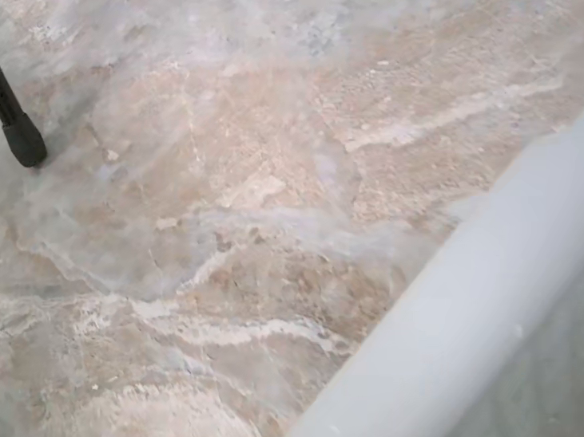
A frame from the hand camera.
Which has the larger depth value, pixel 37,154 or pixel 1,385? pixel 37,154
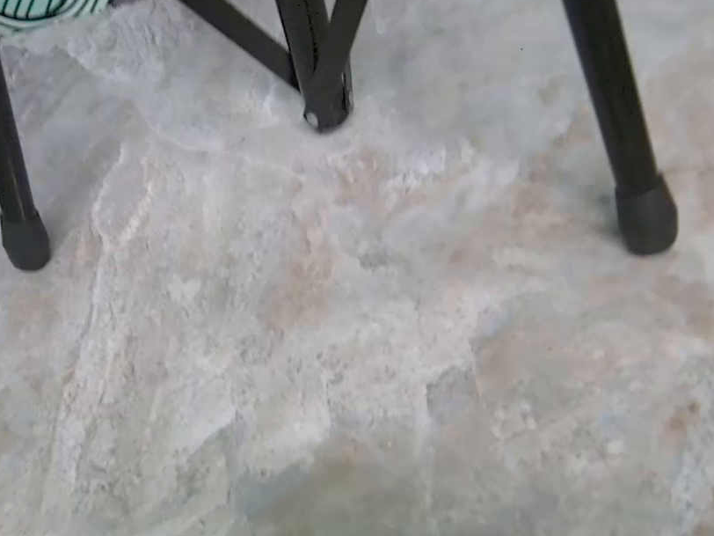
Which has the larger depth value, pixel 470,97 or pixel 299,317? pixel 470,97
